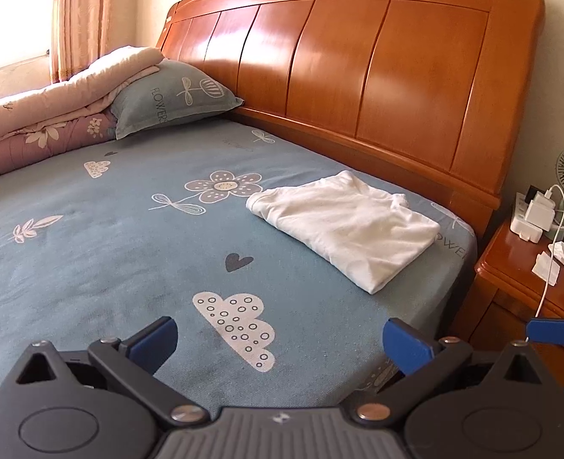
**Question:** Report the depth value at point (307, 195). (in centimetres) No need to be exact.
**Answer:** 54 cm

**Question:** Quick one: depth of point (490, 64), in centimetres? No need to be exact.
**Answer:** 48 cm

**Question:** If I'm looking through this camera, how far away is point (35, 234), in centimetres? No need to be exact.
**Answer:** 45 cm

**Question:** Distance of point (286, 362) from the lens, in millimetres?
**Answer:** 307 mm

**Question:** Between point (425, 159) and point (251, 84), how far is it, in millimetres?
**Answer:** 645 mm

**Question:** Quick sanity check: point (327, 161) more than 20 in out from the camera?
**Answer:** Yes

